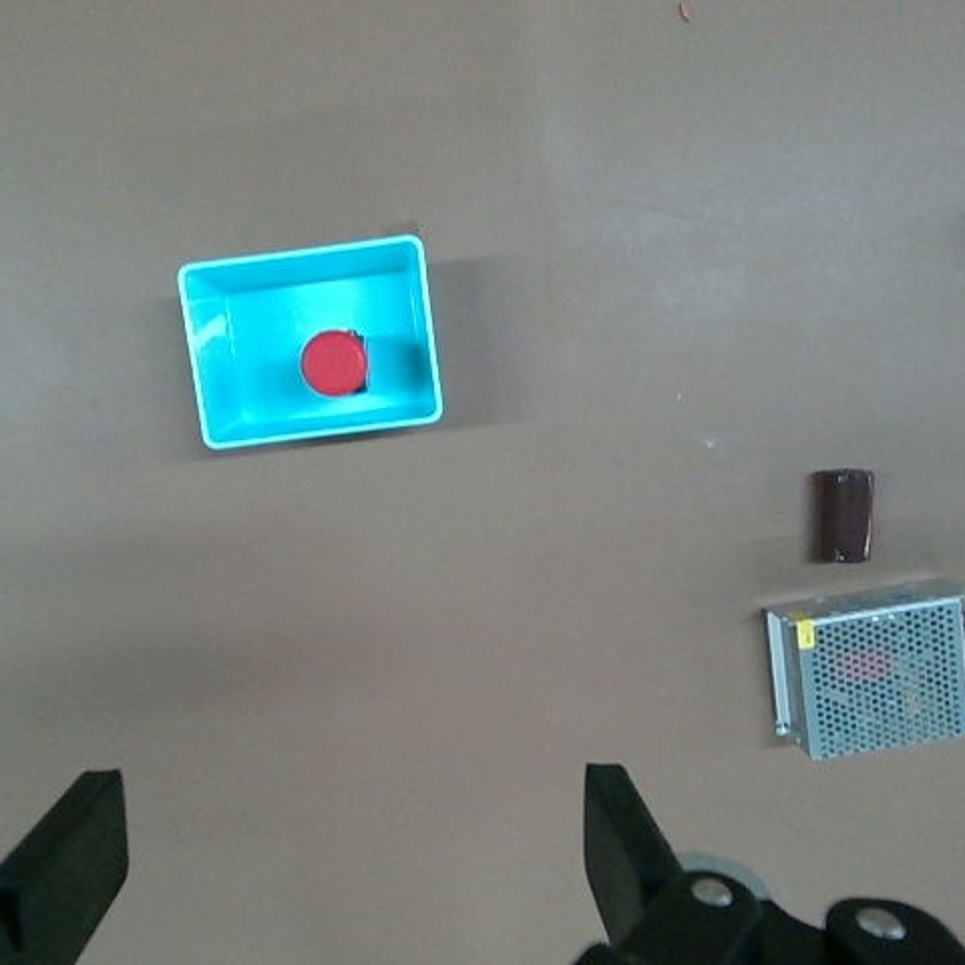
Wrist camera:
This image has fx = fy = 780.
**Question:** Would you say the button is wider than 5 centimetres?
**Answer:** No.

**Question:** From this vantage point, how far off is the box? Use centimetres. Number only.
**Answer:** 49.1

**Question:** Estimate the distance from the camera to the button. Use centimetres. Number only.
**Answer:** 45.2

